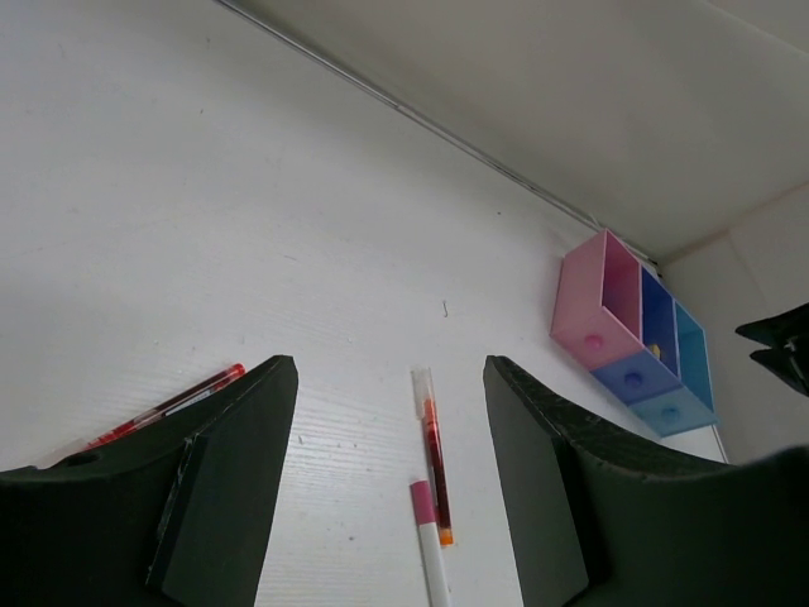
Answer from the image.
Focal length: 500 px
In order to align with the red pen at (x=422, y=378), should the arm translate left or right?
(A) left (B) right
B
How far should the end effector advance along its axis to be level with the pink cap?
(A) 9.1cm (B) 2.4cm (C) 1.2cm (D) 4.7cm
D
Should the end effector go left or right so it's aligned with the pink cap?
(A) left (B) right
B
